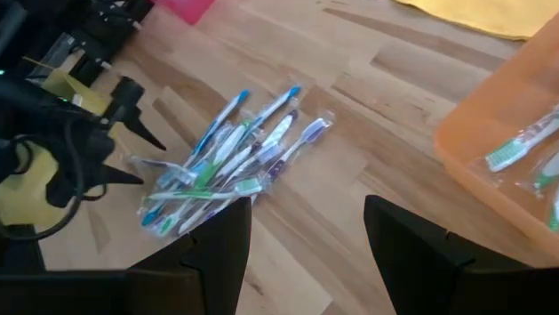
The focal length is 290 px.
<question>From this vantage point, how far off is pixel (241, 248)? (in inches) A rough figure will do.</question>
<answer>4 inches</answer>
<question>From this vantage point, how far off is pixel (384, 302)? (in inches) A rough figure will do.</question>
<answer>10 inches</answer>
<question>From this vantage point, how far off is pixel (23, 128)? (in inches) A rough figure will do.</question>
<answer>12 inches</answer>
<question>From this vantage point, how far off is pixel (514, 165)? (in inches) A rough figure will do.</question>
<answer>9 inches</answer>
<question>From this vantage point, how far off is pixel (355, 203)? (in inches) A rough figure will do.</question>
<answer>11 inches</answer>
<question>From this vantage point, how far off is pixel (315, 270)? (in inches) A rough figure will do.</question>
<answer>11 inches</answer>
